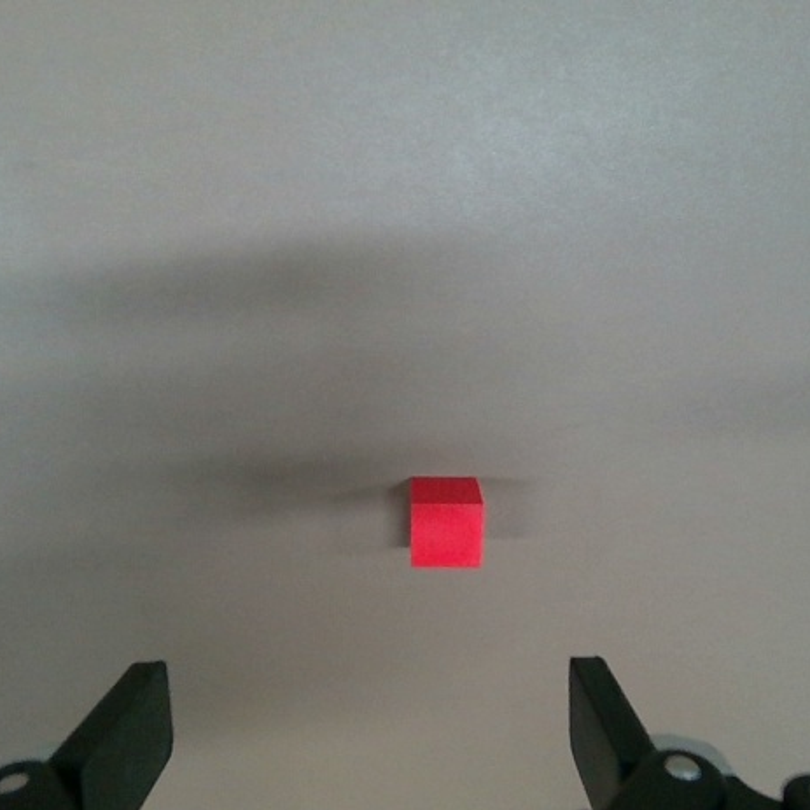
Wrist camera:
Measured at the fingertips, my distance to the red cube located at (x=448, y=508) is 16.9 centimetres.
